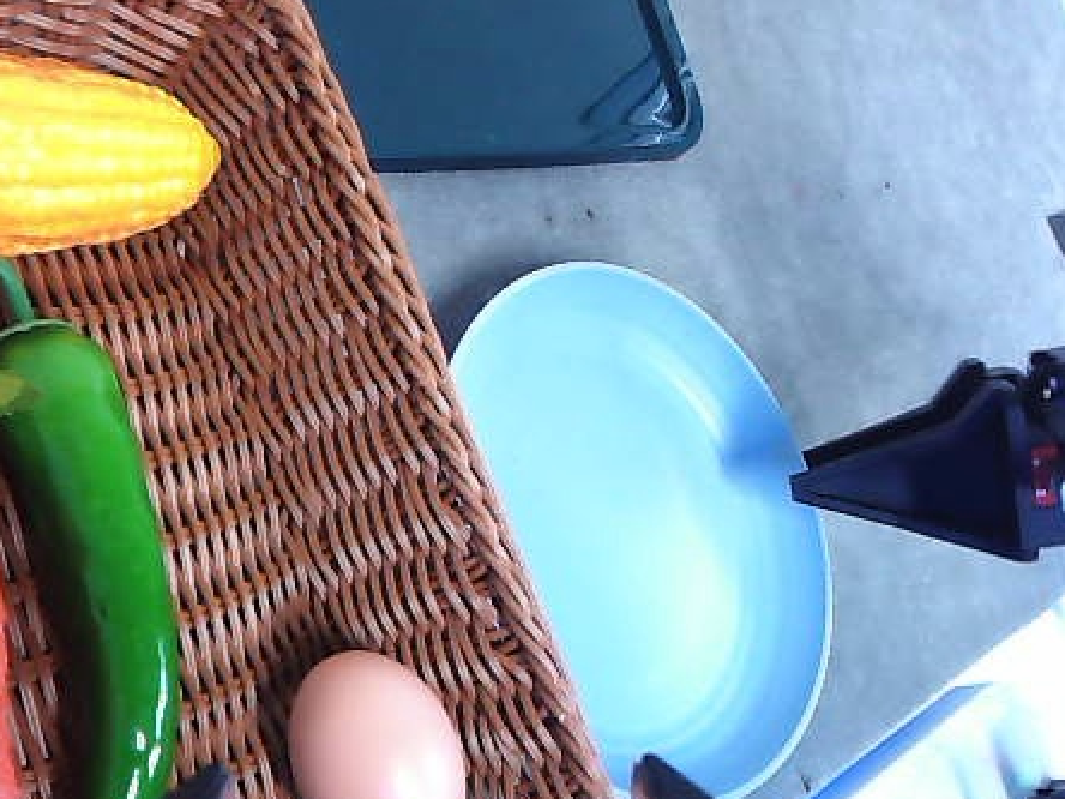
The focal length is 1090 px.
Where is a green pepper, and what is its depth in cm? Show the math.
Position in the image: (68, 449)
Opposite edges: (33, 556), (160, 530)
Size in the image = sqrt((160 - 33)^2 + (556 - 530)^2) = 130 px
Real size: about 3.3 cm
Distance = focal length * real size / size in the image = 1090 * 3.3 / 130 = 27.7 cm
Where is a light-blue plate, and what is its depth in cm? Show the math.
Position in the image: (639, 445)
Opposite edges: (567, 264), (768, 776)
Size in the image = sqrt((768 - 567)^2 + (776 - 264)^2) = 550 px
Real size: about 20.9 cm
Distance = focal length * real size / size in the image = 1090 * 20.9 / 550 = 41.4 cm
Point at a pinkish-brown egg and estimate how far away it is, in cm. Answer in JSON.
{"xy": [377, 757], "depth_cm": 28.0}
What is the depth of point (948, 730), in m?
0.52
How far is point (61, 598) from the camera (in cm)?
26.4
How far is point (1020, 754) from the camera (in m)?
0.56
